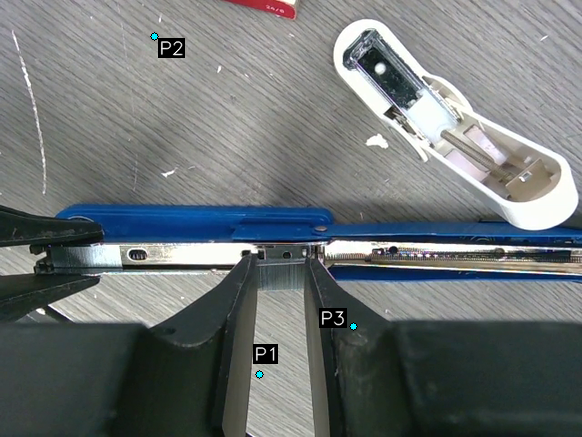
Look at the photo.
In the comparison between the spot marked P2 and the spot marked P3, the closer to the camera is the spot marked P3.
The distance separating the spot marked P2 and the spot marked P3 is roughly 16.1cm.
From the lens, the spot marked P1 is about 21.6cm away.
